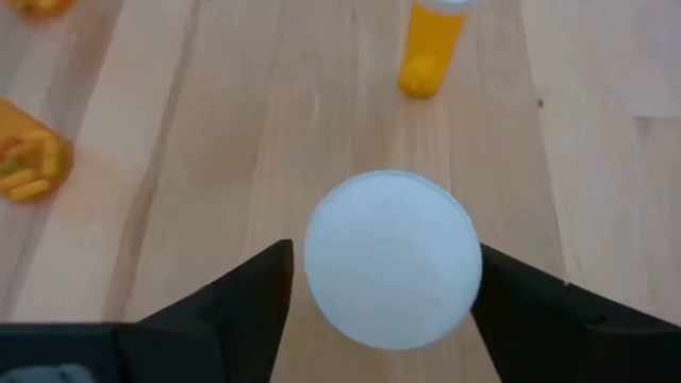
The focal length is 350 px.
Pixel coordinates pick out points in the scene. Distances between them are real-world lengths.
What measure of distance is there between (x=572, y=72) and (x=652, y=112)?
0.042m

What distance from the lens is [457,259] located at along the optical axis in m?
0.084

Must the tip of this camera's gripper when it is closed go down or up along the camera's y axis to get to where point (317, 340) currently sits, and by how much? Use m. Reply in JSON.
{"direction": "down", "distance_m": 0.041}

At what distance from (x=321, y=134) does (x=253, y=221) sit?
54mm

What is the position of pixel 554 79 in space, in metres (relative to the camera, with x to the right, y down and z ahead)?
(0.113, -0.060, 0.181)

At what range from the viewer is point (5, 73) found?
0.620 feet

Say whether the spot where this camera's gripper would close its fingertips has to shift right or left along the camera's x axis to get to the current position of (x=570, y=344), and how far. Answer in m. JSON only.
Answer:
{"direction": "right", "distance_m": 0.030}

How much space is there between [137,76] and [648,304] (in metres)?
0.267

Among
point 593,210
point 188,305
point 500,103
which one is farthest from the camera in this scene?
point 500,103

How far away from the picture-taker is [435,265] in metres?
0.083

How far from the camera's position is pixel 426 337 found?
7.8 cm

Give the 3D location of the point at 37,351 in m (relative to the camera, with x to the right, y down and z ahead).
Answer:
(-0.031, 0.016, 0.035)

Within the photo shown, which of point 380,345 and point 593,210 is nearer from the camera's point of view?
point 380,345

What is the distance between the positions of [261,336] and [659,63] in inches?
9.39

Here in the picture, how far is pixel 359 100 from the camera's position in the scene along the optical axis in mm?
179

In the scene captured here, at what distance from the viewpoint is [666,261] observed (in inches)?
5.79

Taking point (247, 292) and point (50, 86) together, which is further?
point (50, 86)

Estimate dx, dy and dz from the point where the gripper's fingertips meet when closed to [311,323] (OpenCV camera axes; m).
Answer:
(-0.023, 0.035, 0.032)

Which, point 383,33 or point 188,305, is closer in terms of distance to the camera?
point 188,305

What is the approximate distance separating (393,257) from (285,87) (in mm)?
128

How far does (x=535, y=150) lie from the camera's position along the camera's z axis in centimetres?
16.7

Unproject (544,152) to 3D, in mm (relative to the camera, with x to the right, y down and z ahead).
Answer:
(98, -19, 166)

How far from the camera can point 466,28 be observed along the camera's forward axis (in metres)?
0.194

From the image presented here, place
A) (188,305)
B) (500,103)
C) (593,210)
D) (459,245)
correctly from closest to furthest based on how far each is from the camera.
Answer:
(188,305) → (459,245) → (593,210) → (500,103)

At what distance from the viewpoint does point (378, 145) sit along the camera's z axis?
6.66 inches

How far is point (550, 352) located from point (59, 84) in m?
0.246

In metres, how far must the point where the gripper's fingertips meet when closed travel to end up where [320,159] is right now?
0.071
